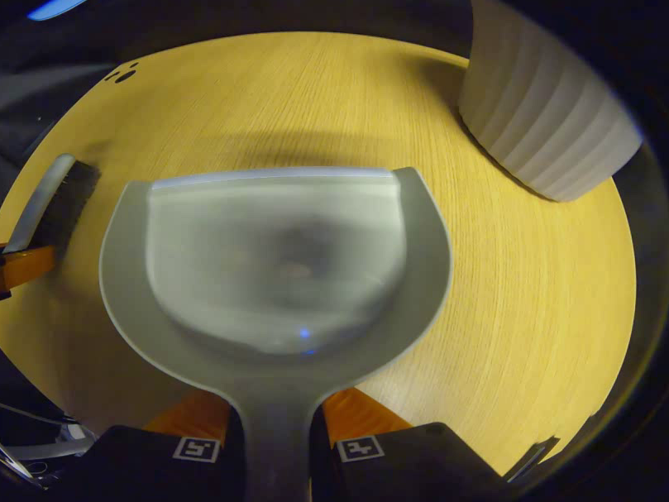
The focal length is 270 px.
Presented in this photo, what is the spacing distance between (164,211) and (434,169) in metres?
0.20

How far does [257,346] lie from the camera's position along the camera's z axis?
0.440 ft

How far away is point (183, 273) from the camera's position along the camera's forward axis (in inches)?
5.64

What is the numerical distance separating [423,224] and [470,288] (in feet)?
0.19

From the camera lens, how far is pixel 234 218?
0.16m

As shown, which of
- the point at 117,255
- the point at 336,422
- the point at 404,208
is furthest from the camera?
the point at 404,208

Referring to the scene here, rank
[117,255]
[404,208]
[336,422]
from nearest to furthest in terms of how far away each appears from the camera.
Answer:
[336,422], [117,255], [404,208]

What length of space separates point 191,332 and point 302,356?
0.07 meters

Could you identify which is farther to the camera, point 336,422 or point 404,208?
point 404,208

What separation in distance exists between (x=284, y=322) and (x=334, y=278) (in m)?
0.04

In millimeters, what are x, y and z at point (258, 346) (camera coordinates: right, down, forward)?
(-40, 61, 134)

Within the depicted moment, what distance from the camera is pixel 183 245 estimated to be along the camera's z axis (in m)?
0.15

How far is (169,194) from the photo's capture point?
6.07 inches

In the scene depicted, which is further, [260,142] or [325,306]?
[260,142]

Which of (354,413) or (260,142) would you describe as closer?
(354,413)

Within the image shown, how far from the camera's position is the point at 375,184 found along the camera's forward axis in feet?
0.57

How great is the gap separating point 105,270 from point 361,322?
15.3 cm

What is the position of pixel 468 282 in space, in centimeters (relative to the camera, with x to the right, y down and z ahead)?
(9.1, 2.2, 16.0)

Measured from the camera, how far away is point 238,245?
0.15 metres

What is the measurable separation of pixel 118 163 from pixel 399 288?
0.922 feet

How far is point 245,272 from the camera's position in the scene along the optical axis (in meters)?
0.15

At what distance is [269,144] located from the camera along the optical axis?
0.19 m

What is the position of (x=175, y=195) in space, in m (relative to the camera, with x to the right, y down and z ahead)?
(-0.107, -0.045, 0.155)
